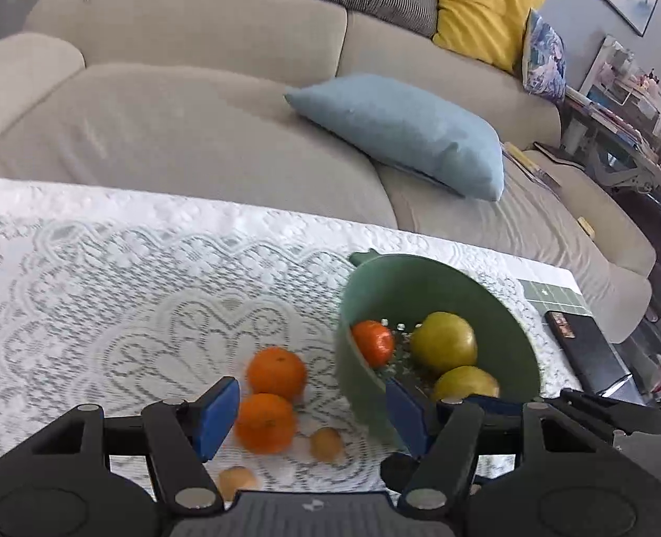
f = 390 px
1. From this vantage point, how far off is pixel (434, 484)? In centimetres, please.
6.1 cm
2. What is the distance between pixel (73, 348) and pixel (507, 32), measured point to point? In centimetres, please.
154.2 cm
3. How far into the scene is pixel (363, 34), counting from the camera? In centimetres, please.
106.1 cm
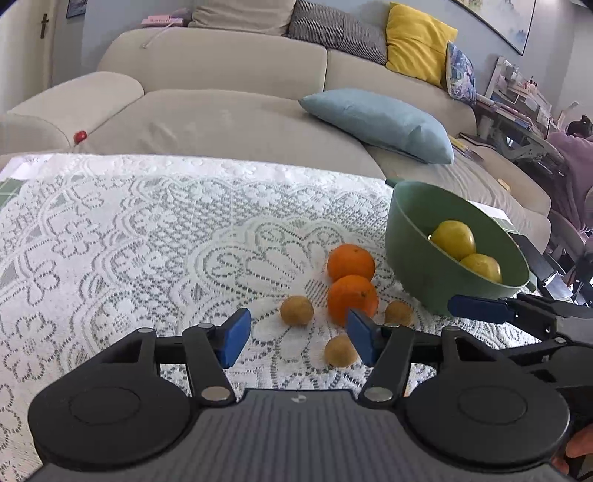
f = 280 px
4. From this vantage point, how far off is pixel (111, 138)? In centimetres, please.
45.3 cm
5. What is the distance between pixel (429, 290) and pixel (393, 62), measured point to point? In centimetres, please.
128.4 cm
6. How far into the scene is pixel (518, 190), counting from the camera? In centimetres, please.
91.5 cm
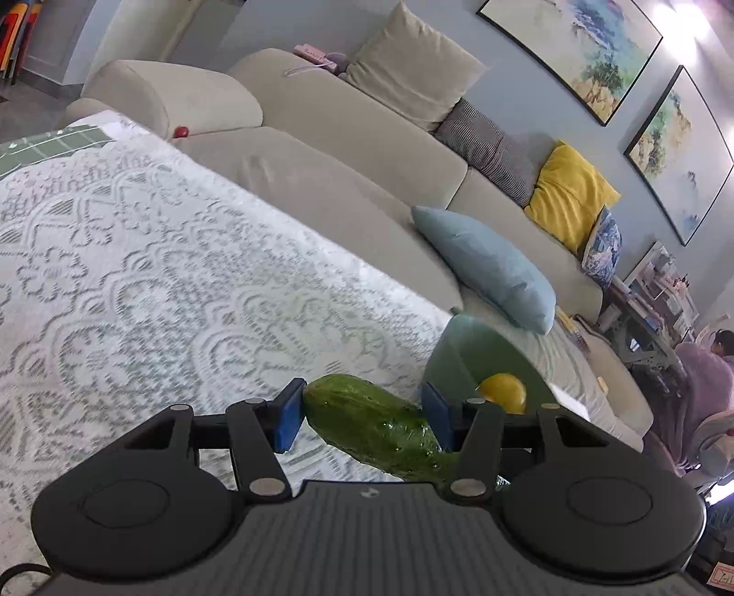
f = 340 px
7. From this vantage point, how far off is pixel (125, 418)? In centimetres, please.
16.4 cm
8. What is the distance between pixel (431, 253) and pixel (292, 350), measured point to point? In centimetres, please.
58.4 cm
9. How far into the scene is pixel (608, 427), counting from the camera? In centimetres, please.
84.8 cm
